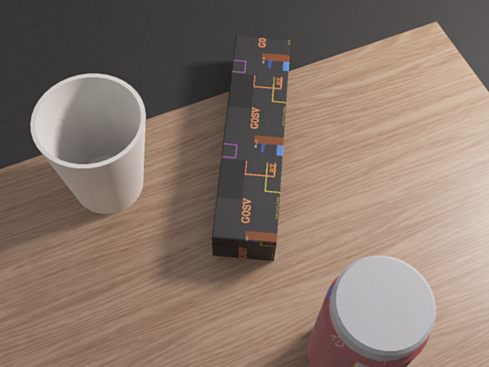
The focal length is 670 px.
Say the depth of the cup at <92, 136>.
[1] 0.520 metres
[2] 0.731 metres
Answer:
[1]
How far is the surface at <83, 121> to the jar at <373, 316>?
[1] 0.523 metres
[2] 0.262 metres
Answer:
[2]
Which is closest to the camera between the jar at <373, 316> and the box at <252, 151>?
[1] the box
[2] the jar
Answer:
[2]
